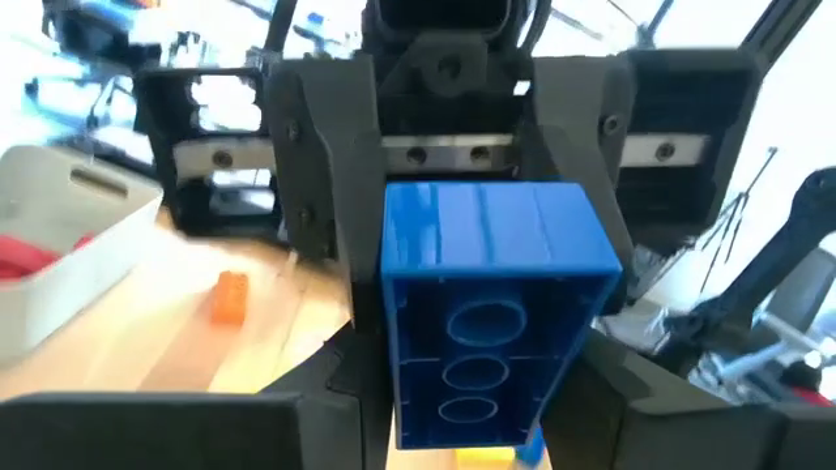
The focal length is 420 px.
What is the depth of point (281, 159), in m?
0.13
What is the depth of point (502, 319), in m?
0.07
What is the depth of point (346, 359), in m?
0.07
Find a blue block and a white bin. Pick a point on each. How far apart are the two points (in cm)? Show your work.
Blue block: at (500, 268), depth ≈ 6.0 cm
White bin: at (71, 197), depth ≈ 42.6 cm
Offset across the image ≈ 37.3 cm
Depth offset = 42.6 - 6.0 = 36.6 cm
Total distance = √(offset across the image² + depth offset²) = √(37.3² + 36.6²) = 52.3 cm
